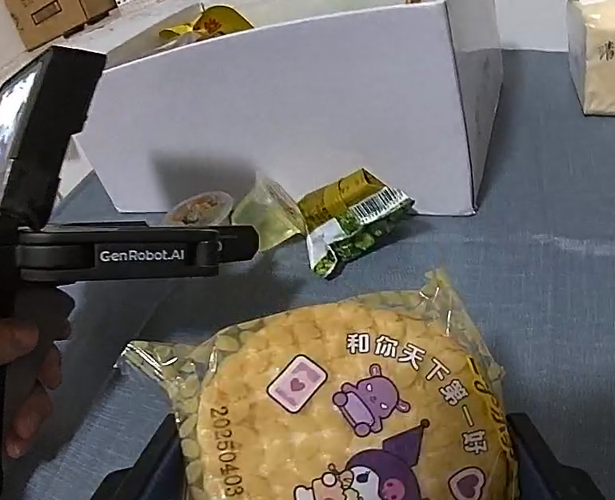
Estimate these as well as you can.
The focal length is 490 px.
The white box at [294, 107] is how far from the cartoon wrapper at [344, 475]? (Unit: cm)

Roughly 20.9 cm in a straight line.

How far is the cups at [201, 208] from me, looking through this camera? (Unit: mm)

Close to 291 mm.

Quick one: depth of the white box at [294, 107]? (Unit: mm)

I'd say 260 mm.

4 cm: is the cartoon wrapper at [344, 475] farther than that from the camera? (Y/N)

Y

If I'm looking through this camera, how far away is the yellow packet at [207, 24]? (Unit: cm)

Looks like 39.0 cm.

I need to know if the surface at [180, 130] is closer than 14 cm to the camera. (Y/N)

N

